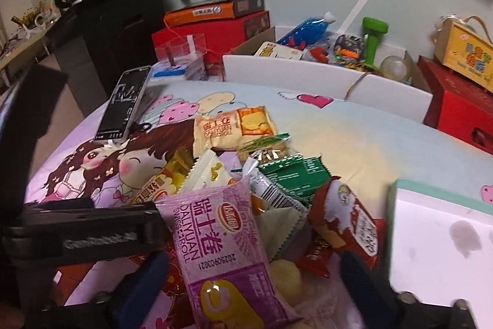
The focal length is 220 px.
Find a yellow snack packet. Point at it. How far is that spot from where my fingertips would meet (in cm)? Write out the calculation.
Where the fingertips would meet: pixel (253, 248), depth ≈ 12.9 cm
Yellow snack packet: pixel (225, 130), depth ≈ 24.5 cm
Forward = object depth - fingertip depth = 24.5 - 12.9 = 11.6 cm
Right of the fingertips ≈ -3.1 cm
Down from the fingertips ≈ -9.9 cm
Distance = sqrt(forward^2 + right^2 + down^2) = sqrt(11.6^2 + (-3.1)^2 + (-9.9)^2) = 15.6 cm
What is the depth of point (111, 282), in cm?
17.0
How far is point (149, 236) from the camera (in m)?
0.099
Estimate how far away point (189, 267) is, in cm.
10.7
